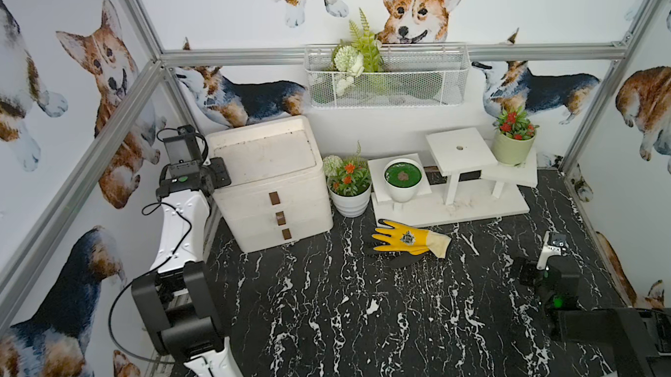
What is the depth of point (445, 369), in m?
0.840
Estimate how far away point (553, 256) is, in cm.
76.7
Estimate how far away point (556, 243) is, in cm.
82.0
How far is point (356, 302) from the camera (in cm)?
94.7
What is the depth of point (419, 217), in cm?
110.4
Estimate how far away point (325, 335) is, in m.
0.891
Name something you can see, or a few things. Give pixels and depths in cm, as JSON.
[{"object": "green pot red flowers", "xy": [514, 134], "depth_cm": 97.3}, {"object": "white pot green moss", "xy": [403, 176], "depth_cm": 91.1}]
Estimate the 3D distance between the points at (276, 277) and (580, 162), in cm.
103.0
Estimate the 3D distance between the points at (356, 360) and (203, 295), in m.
0.469
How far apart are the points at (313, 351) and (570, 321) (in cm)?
55.7
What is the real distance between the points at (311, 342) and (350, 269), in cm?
21.8
